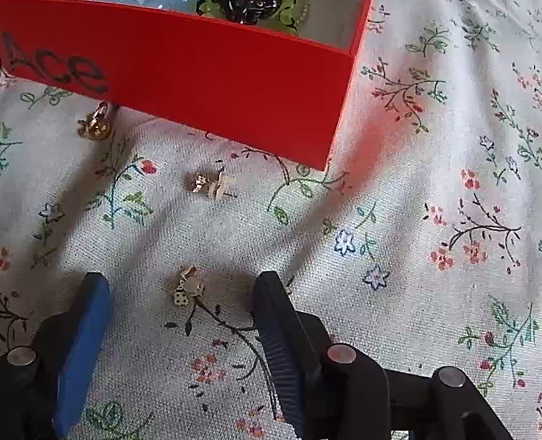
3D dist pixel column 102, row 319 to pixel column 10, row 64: 6 inches
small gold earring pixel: column 188, row 291
